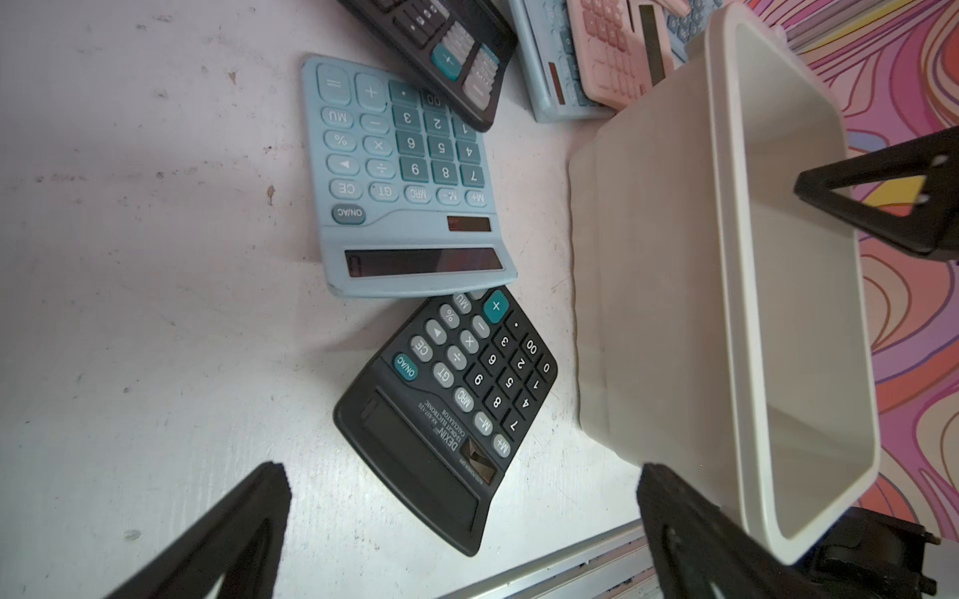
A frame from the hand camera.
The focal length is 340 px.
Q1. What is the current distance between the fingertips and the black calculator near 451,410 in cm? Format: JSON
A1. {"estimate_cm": 12.1}

